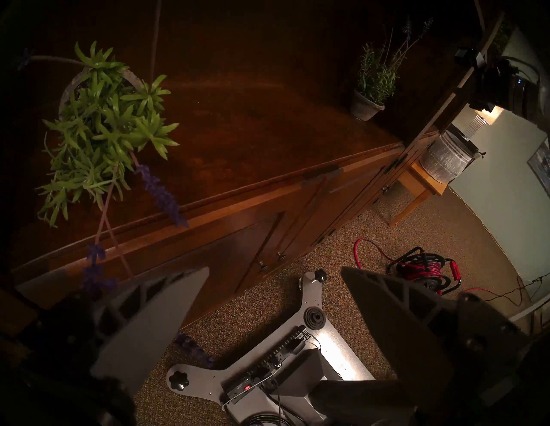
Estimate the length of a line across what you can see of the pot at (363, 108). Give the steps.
Real size ≈ 5.3 cm
Opposite edges: (358, 118), (368, 100)
Size in pixels = √((368 - 358)² + (118 - 100)²) = 21 px
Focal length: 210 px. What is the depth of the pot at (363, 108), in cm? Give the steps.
Depth = focal length · real size / size in pixels = 210 · 5.3 / 21 = 53.0 cm
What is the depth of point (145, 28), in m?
0.253
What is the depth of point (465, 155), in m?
1.107
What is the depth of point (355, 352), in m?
0.917
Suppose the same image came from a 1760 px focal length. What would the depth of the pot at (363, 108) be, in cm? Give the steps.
Depth = focal length · real size / size in pixels = 1760 · 5.3 / 21 = 444.2 cm
